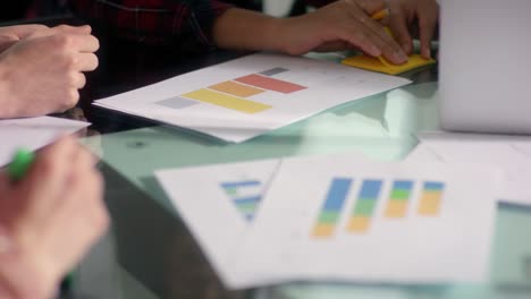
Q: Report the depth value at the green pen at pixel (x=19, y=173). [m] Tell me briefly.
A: The green pen at pixel (x=19, y=173) sits about 1.00 m away.
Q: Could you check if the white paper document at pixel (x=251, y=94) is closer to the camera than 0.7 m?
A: no
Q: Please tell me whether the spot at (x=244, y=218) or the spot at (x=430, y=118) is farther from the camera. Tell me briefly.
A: The spot at (x=430, y=118) sits farther back.
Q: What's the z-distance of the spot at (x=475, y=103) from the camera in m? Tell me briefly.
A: I'd say 1.24 m.
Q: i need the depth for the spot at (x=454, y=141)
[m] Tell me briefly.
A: The spot at (x=454, y=141) sits about 1.22 m away.
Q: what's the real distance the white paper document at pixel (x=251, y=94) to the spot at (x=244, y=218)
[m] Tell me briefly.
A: I'd say 0.31 m.
